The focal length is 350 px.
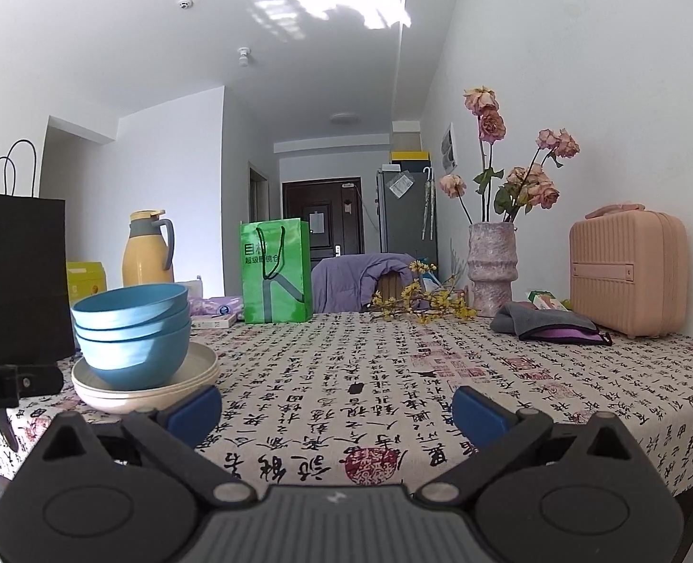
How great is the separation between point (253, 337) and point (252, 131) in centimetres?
387.2

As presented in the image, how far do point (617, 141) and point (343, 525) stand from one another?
102.5cm

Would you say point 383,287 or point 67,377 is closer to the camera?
point 67,377

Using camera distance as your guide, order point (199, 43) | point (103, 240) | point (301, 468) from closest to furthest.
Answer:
1. point (301, 468)
2. point (199, 43)
3. point (103, 240)

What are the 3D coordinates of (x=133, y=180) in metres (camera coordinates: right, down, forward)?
(-2.189, -1.089, 3.089)

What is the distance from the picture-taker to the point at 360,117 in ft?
13.561

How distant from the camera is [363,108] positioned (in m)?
3.834

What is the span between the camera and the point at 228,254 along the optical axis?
10.655 ft

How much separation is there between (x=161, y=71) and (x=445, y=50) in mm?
2438

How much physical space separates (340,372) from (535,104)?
4.173ft

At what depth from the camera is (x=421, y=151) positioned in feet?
12.687

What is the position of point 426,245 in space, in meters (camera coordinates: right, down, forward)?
(0.791, -0.359, 3.459)

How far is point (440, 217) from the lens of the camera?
3236 mm

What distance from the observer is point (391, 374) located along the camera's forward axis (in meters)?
0.458

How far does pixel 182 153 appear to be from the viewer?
3.048 metres

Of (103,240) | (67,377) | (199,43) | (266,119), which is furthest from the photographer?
(266,119)

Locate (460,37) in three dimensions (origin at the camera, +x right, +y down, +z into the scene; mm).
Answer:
(747, -1606, 1827)

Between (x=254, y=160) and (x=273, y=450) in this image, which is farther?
(x=254, y=160)

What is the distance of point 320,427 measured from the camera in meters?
0.307

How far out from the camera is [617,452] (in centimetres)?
6.0

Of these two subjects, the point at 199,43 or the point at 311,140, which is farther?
the point at 311,140

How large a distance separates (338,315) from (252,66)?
2.832 metres

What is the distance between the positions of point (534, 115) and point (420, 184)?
228.7 cm
